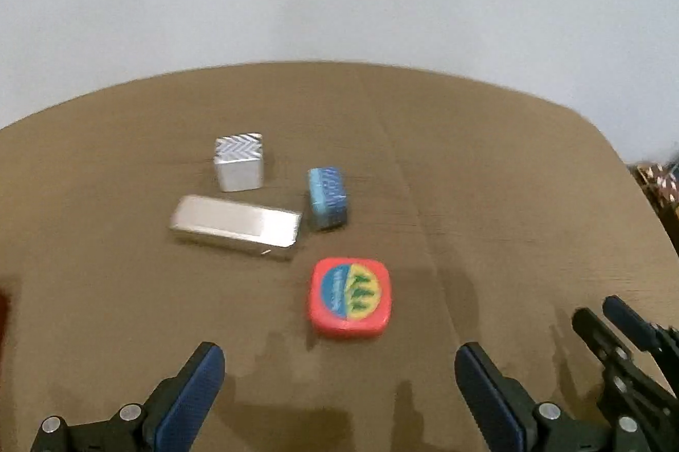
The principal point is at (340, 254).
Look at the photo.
Q1. Estimate where the silver bar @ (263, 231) is relative to the camera in 3D, returning x, y, z in millimeters with axes x right, y up, z forward.
A1. (-48, 15, 196)

